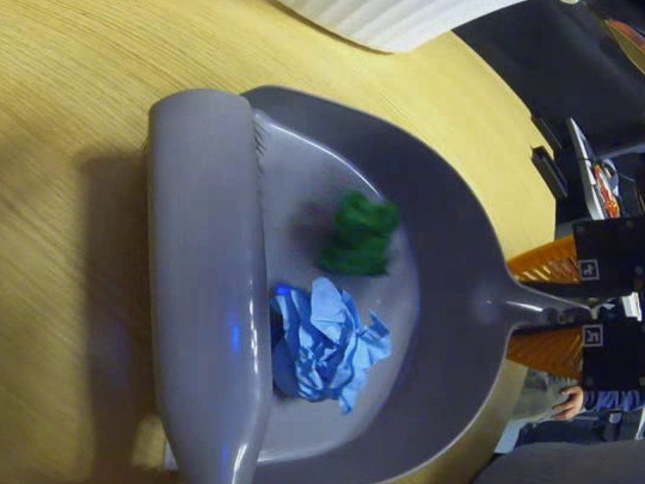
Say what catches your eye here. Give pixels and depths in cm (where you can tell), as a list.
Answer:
- grey broom (207, 293): 10.0 cm
- grey dustpan (444, 365)

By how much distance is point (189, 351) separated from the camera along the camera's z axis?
0.094 m

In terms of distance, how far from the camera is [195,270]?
0.101 meters

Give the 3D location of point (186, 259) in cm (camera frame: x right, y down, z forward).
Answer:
(-3.7, 0.5, 10.1)

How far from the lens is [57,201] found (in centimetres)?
13.8

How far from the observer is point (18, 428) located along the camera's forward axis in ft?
0.345

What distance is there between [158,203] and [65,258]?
7.0 cm

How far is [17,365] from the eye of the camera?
0.371 feet

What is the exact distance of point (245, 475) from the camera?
3.47 inches

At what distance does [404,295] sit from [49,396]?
209 millimetres

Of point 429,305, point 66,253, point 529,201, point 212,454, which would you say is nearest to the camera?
point 212,454

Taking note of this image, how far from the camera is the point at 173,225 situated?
103 mm

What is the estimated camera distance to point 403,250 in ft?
0.803

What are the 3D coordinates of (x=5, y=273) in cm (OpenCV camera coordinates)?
(-13.0, 0.8, 11.9)

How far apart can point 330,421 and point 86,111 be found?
0.226 meters

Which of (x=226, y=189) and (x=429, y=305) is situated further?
(x=429, y=305)

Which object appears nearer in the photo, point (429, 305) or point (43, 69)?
point (43, 69)

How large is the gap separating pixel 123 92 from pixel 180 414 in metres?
0.176
